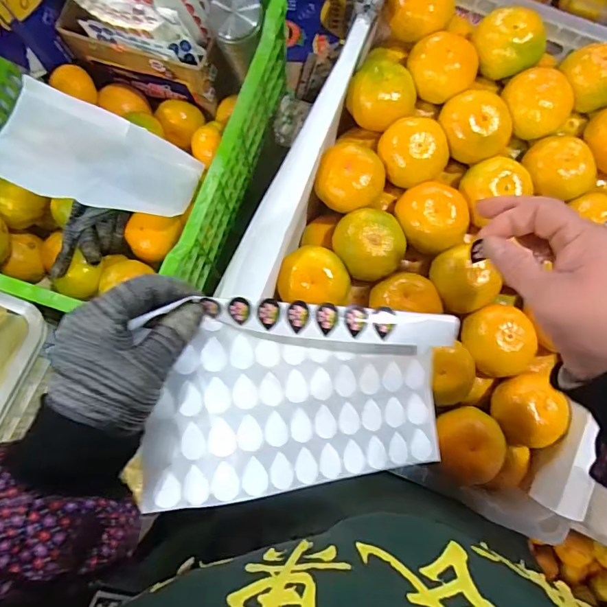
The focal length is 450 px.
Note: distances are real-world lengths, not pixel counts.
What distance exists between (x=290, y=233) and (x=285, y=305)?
0.15m

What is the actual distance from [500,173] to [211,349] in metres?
0.34

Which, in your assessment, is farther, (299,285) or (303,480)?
(299,285)

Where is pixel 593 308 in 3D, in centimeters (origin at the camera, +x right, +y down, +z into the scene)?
(16.9, 0.3, 26.5)

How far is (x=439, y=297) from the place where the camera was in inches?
17.85

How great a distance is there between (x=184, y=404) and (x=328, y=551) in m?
0.14

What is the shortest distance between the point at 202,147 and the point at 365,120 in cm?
23.9

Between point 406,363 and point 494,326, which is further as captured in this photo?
point 494,326

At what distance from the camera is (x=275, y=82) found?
2.113ft

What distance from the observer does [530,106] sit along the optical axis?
18.30 inches

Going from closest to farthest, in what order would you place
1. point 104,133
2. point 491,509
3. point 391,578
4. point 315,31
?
point 391,578, point 491,509, point 104,133, point 315,31

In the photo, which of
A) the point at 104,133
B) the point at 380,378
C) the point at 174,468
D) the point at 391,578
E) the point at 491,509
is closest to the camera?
the point at 391,578

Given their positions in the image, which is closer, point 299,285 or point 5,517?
point 5,517

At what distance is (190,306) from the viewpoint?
306mm

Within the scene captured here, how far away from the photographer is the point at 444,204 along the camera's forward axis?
44.8 centimetres

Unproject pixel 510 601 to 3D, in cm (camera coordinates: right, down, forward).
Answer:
(8.5, 12.2, 18.6)

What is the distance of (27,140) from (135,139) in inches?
4.81

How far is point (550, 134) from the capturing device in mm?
482

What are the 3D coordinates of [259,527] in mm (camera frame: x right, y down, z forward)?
(-33, 169, 343)

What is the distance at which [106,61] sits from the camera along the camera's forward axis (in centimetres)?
61.0

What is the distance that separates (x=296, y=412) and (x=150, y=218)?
349mm

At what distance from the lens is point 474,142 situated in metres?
0.46

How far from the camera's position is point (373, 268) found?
1.486 ft
